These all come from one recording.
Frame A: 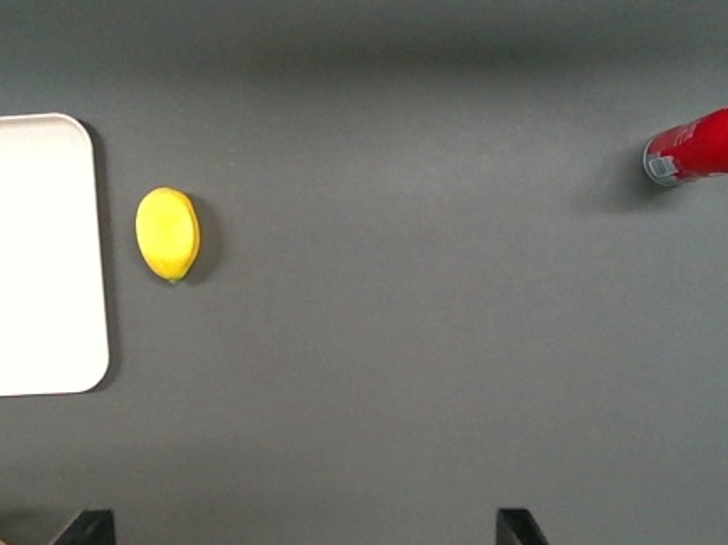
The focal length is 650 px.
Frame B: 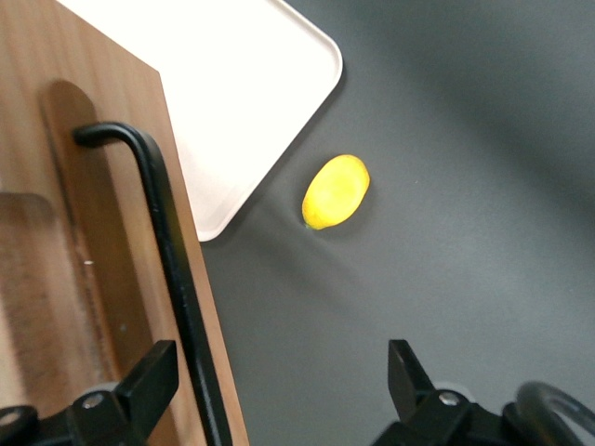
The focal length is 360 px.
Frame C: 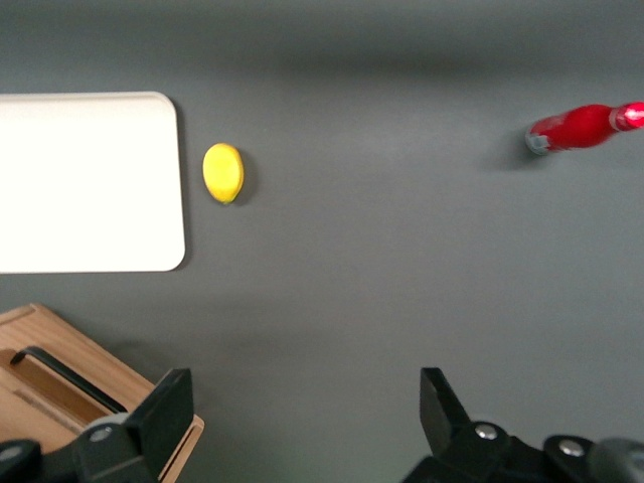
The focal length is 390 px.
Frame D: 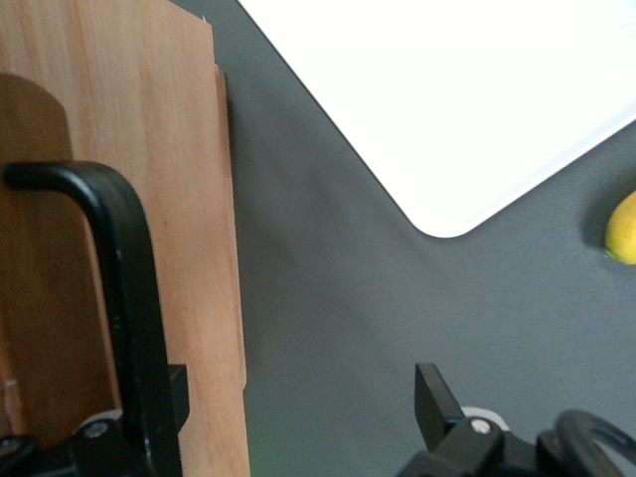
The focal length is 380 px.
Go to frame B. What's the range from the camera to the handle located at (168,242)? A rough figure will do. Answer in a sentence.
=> The depth is 15 centimeters.
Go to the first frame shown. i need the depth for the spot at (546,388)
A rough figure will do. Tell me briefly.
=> Roughly 65 centimeters.
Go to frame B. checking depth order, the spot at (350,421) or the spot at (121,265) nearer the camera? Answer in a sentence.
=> The spot at (121,265) is nearer the lens.
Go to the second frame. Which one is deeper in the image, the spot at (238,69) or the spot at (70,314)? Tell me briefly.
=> Farther: the spot at (238,69)
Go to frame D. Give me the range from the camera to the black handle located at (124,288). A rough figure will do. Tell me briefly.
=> 10 centimeters from the camera.
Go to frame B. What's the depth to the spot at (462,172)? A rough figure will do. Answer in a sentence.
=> It's roughly 39 centimeters from the lens.
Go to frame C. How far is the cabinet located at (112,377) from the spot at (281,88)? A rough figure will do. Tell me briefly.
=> Approximately 52 centimeters.
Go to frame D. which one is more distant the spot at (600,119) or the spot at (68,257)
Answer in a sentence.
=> It's the spot at (600,119).
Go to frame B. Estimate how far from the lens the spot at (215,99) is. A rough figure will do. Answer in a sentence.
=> It's about 41 centimeters away.
